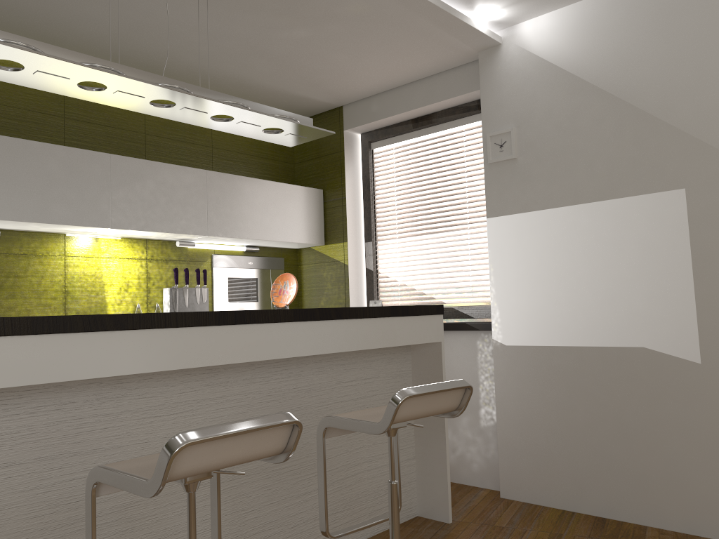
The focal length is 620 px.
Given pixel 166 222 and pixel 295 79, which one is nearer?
pixel 166 222

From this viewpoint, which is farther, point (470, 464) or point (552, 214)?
point (470, 464)

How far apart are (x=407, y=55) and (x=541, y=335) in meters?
1.86

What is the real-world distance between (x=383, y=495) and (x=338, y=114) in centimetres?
284

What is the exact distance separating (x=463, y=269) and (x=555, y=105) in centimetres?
123

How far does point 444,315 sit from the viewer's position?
4.25 metres

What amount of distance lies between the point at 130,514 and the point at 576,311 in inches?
93.6

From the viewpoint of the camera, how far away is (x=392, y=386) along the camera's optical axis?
10.8ft

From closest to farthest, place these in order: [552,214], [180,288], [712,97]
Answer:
[712,97], [552,214], [180,288]

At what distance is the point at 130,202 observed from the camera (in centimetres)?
363

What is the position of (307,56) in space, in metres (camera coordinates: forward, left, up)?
(3.78, 0.31, 1.29)

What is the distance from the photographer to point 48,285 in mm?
3575

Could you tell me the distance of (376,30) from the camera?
11.3 feet

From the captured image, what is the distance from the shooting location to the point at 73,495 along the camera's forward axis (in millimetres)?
2034

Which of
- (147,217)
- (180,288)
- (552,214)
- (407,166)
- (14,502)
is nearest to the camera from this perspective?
(14,502)

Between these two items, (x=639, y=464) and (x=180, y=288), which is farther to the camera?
(x=180, y=288)

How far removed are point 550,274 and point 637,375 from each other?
69 centimetres

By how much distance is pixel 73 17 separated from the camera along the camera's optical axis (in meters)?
3.18

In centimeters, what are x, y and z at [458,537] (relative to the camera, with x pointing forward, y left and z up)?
(302, -48, -130)

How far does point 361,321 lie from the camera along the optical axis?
9.28 feet

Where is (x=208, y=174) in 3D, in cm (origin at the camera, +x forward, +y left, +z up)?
(404, 98, 62)

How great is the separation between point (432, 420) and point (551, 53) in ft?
6.99

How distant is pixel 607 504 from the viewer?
322 cm
